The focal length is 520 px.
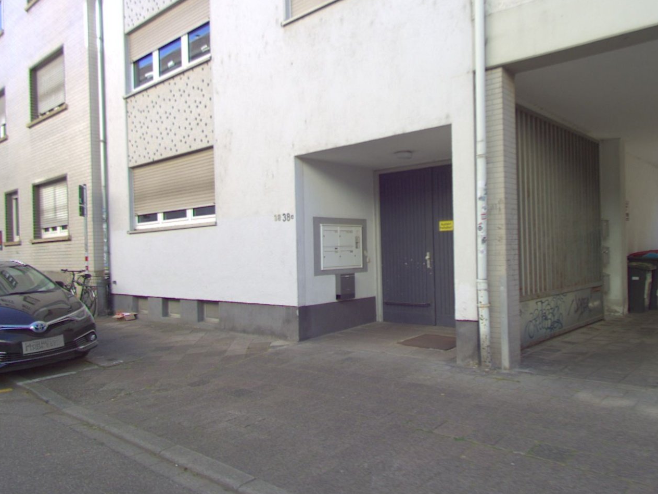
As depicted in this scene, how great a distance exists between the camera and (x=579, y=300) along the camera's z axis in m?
7.72

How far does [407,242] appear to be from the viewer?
8659mm

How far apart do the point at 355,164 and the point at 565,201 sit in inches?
131

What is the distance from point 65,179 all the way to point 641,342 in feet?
41.8

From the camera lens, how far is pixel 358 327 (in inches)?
339

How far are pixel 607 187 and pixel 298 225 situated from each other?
5.66m

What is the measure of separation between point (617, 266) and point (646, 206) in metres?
3.70

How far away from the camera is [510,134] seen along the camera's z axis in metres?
5.60

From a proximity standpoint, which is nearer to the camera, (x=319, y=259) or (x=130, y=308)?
(x=319, y=259)

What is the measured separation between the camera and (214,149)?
9.02 m

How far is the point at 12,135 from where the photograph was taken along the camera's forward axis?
1550 cm

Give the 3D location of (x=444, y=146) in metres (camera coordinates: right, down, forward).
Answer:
(1.64, -1.38, 7.28)

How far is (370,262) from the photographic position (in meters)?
9.00

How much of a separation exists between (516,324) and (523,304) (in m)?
0.27

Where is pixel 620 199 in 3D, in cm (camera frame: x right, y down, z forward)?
(524, -82, 917)

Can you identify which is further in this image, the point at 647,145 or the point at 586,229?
the point at 647,145

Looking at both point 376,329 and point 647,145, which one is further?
point 647,145

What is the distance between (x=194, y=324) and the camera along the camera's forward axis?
9604 mm

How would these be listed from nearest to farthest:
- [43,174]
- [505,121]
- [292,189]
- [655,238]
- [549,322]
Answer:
[505,121]
[549,322]
[292,189]
[655,238]
[43,174]

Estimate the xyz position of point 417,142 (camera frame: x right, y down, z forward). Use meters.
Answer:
(1.21, -1.37, 6.98)

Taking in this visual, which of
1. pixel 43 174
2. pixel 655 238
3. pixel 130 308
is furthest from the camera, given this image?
pixel 43 174

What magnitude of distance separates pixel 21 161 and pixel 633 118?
15.2 metres

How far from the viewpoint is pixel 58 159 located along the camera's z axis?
13194 millimetres
